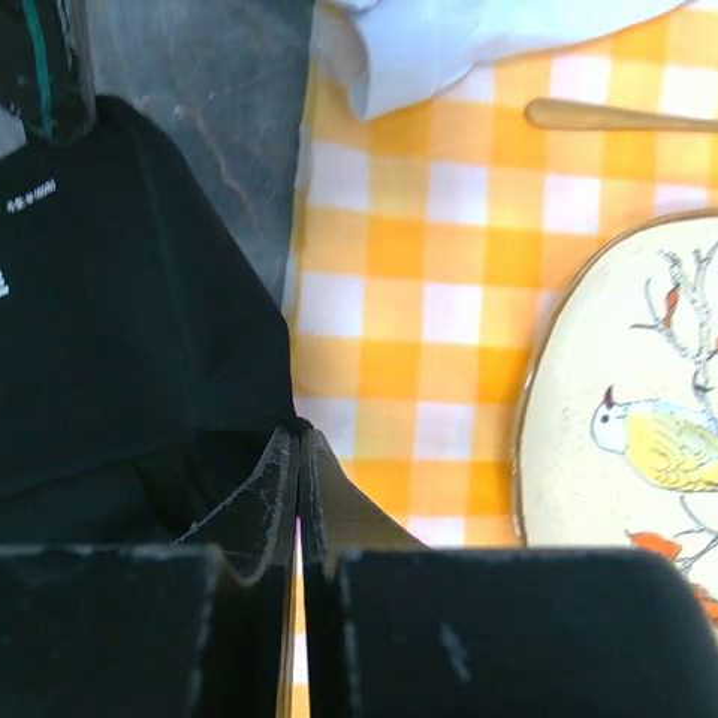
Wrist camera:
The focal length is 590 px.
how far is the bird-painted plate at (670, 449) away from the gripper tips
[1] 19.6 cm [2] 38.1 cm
[1]

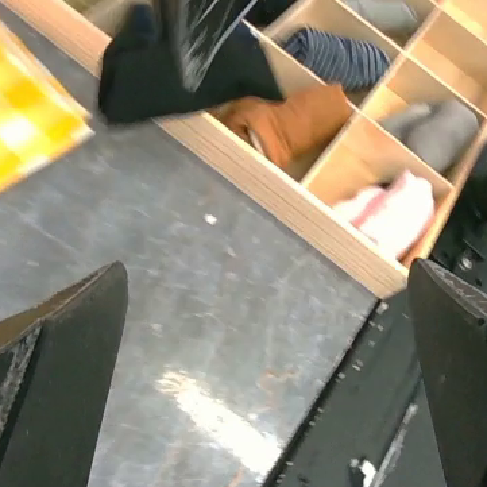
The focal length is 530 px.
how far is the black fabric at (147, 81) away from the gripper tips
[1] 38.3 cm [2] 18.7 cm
[2]

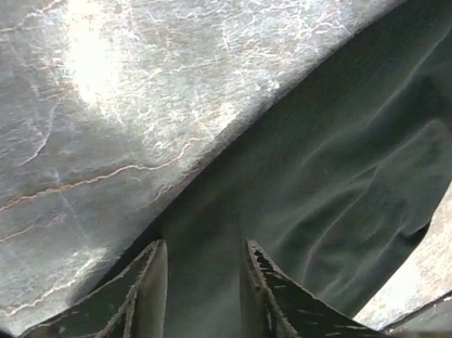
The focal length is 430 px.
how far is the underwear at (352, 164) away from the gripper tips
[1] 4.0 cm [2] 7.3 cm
[2]

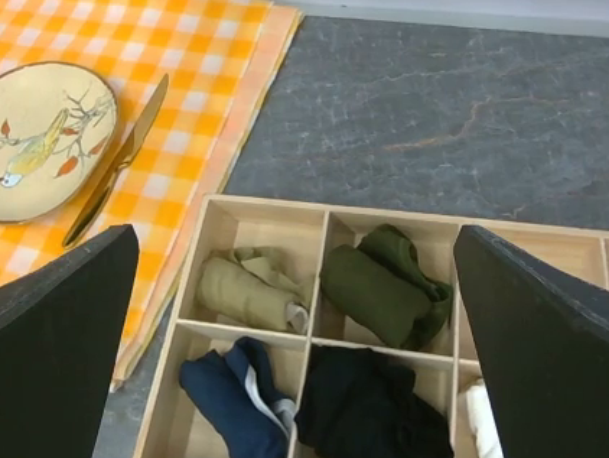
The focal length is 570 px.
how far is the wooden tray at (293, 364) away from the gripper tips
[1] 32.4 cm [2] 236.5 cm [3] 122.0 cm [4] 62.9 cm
[1]

